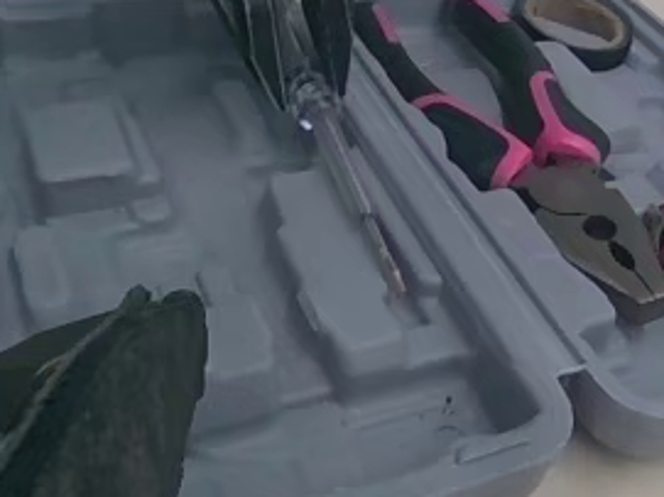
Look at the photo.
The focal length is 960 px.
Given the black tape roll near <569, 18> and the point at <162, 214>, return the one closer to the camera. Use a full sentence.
In this photo, of the black tape roll near <569, 18> and the point at <162, 214>, the one closer to the camera is the point at <162, 214>.
